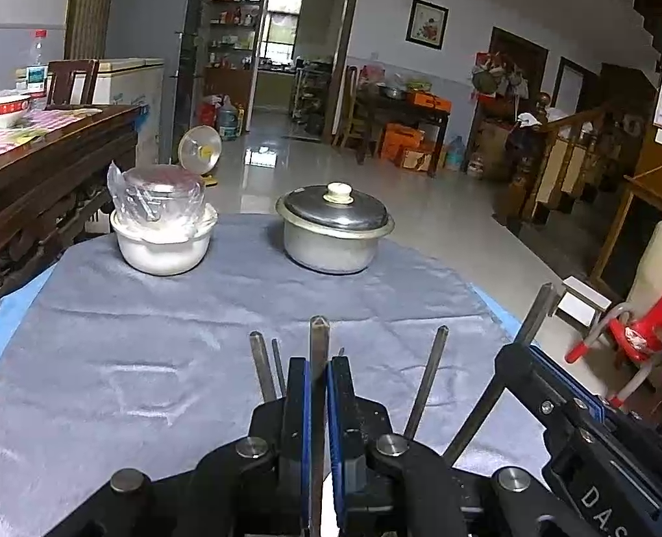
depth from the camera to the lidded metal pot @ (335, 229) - 65.5 centimetres.
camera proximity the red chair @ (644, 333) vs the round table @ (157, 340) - The round table.
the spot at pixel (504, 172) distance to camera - 452.0 centimetres.
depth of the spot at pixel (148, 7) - 220.4 centimetres.
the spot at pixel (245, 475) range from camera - 7.3 centimetres.
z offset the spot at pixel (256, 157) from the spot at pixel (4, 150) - 314.2 centimetres.
